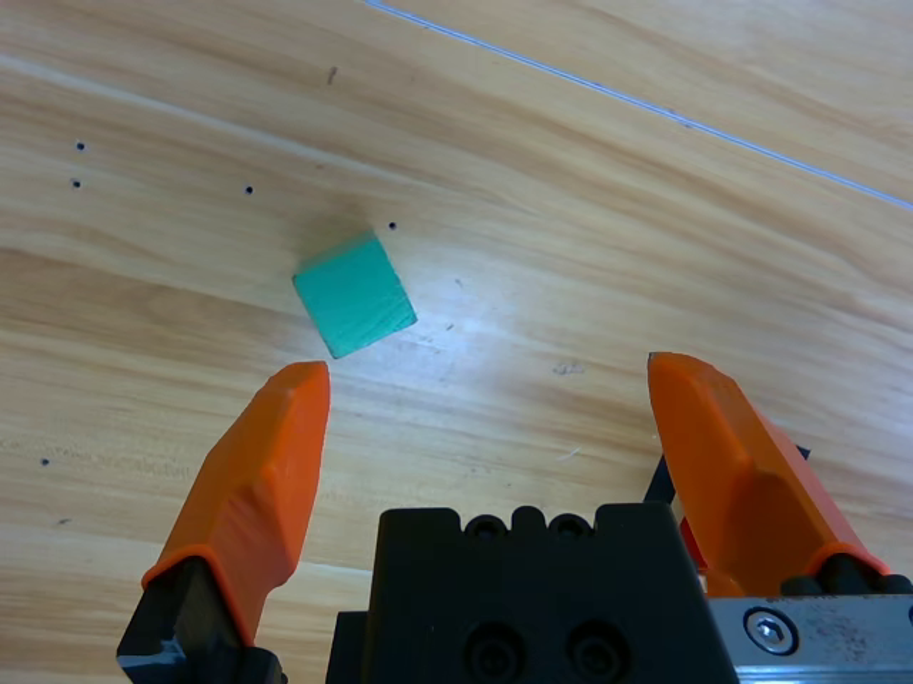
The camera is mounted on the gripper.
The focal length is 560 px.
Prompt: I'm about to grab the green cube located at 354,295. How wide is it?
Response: ~4.1 cm.

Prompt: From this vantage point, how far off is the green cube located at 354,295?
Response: ~23.6 cm.

